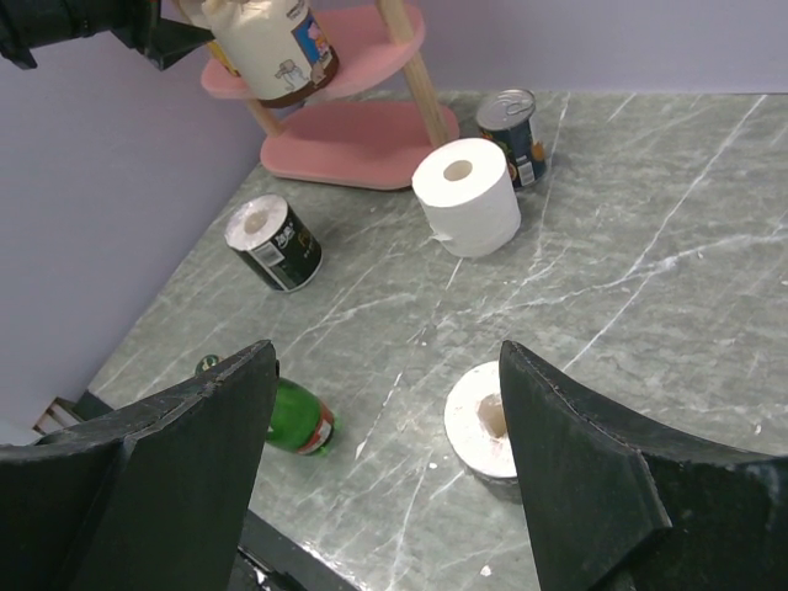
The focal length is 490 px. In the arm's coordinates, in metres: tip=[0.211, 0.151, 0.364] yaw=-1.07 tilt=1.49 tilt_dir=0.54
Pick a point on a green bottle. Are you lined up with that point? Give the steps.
Green bottle: at (302, 425)
Where the gripper would land, going straight down: (554, 530)
Error right in the picture ≈ -0.231 m
Error up in the picture ≈ 0.101 m
Picture right, in the arm's axes = (cos(yaw), sin(yaw)) = (cos(-1.07), sin(-1.07)) = (0.480, -0.877)
Picture up, in the arm's axes = (-sin(yaw), cos(yaw)) = (0.877, 0.480)
Move = error right × picture right + error up × picture up = -0.231 × (0.480, -0.877) + 0.101 × (0.877, 0.480) = (-0.022, 0.251) m
Target = tip + move = (0.211, 0.151) + (-0.022, 0.251) = (0.189, 0.402) m
Length of the move = √((-0.022)² + 0.251²) = 0.252 m
Lined up (within 0.02 m)? 0.252 ≥ 0.02, so no
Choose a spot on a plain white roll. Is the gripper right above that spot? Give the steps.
Plain white roll: at (463, 190)
Where the gripper would land, going straight down: (554, 530)
Error right in the picture ≈ -0.032 m
Error up in the picture ≈ 0.338 m
Picture right, in the arm's axes = (cos(yaw), sin(yaw)) = (cos(-1.07), sin(-1.07)) = (0.480, -0.877)
Picture up, in the arm's axes = (-sin(yaw), cos(yaw)) = (0.877, 0.480)
Move = error right × picture right + error up × picture up = -0.032 × (0.480, -0.877) + 0.338 × (0.877, 0.480) = (0.281, 0.190) m
Target = tip + move = (0.211, 0.151) + (0.281, 0.190) = (0.492, 0.341) m
Length of the move = √(0.281² + 0.190²) = 0.339 m
Lined up (within 0.02 m)? 0.339 ≥ 0.02, so no
